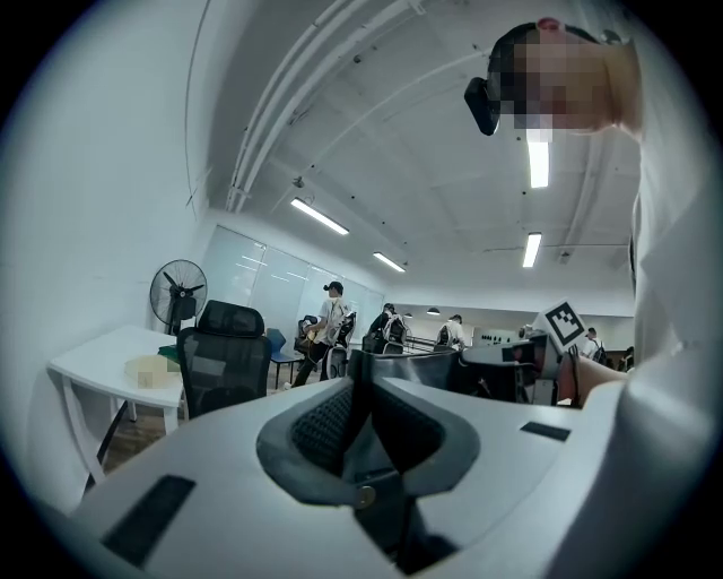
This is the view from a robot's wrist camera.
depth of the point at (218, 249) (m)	2.63
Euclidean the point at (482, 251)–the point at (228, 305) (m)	5.54
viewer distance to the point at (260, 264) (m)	3.22
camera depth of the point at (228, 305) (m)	0.79
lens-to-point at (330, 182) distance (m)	3.05
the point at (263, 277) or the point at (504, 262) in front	point at (263, 277)
